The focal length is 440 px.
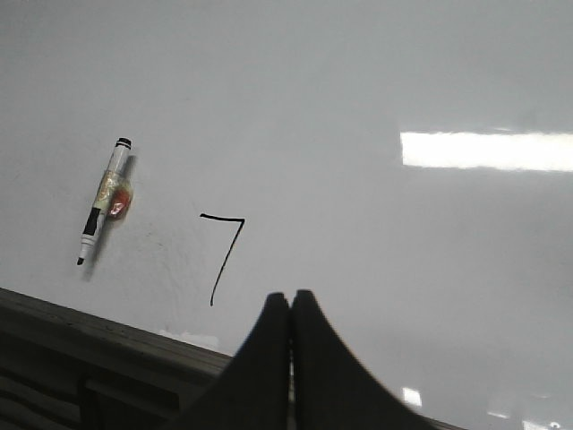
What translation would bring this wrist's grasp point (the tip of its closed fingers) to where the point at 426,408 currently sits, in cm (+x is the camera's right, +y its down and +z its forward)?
(9.3, 10.7, 18.6)

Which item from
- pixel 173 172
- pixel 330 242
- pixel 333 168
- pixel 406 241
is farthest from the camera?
pixel 173 172

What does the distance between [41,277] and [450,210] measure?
1.367ft

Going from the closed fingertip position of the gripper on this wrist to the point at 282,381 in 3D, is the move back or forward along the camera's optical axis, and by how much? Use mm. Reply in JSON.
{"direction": "back", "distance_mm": 43}

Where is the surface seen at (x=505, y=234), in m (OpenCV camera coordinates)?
(0.158, 0.021, 0.323)

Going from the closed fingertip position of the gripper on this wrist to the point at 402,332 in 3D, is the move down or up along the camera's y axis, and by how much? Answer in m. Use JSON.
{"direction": "down", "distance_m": 0.062}

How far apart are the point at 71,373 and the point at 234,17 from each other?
459 mm

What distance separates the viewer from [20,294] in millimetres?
473

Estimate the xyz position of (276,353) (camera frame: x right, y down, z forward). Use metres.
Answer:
(-0.003, 0.028, 0.082)

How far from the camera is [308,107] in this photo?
0.427 metres

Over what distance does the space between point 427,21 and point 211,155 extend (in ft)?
0.795

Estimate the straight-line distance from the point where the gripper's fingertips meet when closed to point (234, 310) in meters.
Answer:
0.273

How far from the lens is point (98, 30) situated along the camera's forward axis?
58.6 centimetres

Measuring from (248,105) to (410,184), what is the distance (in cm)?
19.0

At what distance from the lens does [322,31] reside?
0.451 metres

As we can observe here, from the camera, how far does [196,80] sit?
49.2cm

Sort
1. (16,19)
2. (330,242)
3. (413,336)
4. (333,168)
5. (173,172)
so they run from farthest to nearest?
(16,19), (173,172), (333,168), (330,242), (413,336)

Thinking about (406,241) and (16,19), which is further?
(16,19)

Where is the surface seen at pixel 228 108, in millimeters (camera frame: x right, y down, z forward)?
(-65, -102, 462)

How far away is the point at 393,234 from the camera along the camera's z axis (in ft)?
1.158

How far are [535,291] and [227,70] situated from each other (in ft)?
1.184

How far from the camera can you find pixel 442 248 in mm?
335

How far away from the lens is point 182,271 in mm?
412

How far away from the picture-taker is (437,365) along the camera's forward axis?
0.309 metres

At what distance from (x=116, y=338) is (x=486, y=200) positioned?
1.118 feet

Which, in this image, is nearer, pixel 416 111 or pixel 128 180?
pixel 416 111
